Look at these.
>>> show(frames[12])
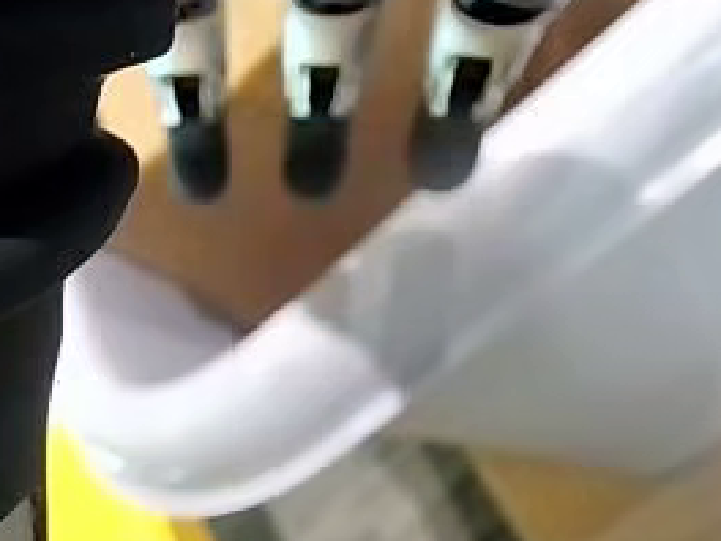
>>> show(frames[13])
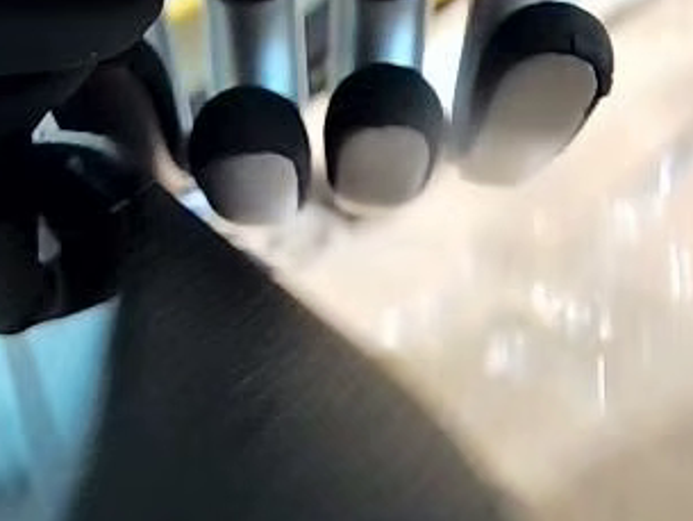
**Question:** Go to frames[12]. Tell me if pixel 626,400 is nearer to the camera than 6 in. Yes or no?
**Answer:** no

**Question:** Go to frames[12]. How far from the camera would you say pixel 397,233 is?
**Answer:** The camera is 7.3 in from pixel 397,233.

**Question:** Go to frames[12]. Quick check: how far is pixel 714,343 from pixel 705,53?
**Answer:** My estimate is 7.4 in.

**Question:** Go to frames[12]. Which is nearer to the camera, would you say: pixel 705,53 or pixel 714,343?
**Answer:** Pixel 705,53 is closest.

